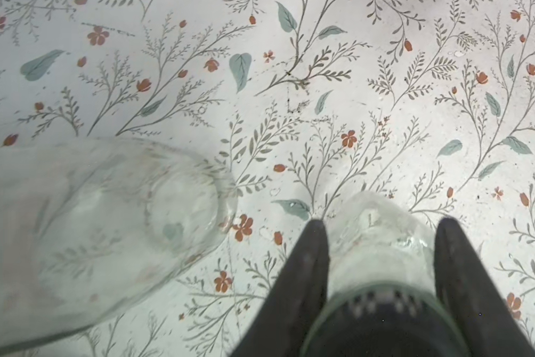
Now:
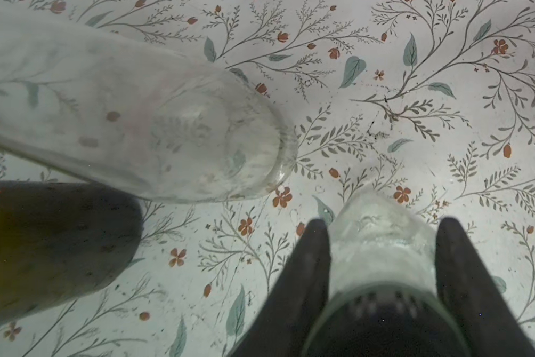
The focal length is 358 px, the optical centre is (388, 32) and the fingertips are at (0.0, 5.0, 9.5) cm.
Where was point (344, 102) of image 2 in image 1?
[250, 102]
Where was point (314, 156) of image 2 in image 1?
[251, 168]
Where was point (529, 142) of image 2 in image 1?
[419, 28]
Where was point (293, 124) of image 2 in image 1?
[211, 155]
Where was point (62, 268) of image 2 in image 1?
out of view
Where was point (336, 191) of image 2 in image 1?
[291, 181]
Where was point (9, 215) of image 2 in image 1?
out of view
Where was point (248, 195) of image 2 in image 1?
[205, 250]
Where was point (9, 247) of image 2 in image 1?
out of view
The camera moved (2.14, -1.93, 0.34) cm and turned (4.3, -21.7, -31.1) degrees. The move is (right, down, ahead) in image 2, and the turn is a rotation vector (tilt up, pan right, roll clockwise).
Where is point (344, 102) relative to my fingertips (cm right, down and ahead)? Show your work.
Same point in image 1: (250, 102)
Lens distortion: small
With the camera's turn undone = (250, 102) rotated by (-4.3, 21.7, 31.1) degrees = (364, 81)
Shift in y = 81 - 102 = -21 px
Pixels from centre = 81 - 32 = 49 px
Depth = (focal length × move down - pixels from centre × move ahead) / shift = (358 × (-1.93) - 49 × 0.34) / (-21) = (-690.94 - 16.66) / (-21) = -707.6 / (-21) = 33.7 cm
Right of the camera ≈ -4.1 cm
Down from the camera ≈ 6.2 cm
From the fingertips = (right, down, depth) - fingertips = (-4.1, 6.2, 33.7) - (0.0, 5.0, 9.5) = (-4.1, 1.2, 24.2) cm
Between the fingers? no
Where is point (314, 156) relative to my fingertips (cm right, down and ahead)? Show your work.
Same point in image 1: (251, 168)
Lens distortion: small
With the camera's turn undone = (251, 168) rotated by (-4.3, 21.7, 31.1) degrees = (333, 133)
Shift in y = 133 - 156 = -23 px
Pixels from centre = 133 - 32 = 101 px
Depth = (focal length × move down - pixels from centre × move ahead) / shift = (358 × (-1.93) - 101 × 0.34) / (-23) = (-690.94 - 34.34) / (-23) = -725.28 / (-23) = 31.5 cm
Right of the camera ≈ -6.4 cm
Down from the camera ≈ 10.2 cm
From the fingertips = (right, down, depth) - fingertips = (-6.4, 10.2, 31.5) - (0.0, 5.0, 9.5) = (-6.4, 5.2, 22.0) cm
Between the fingers? no
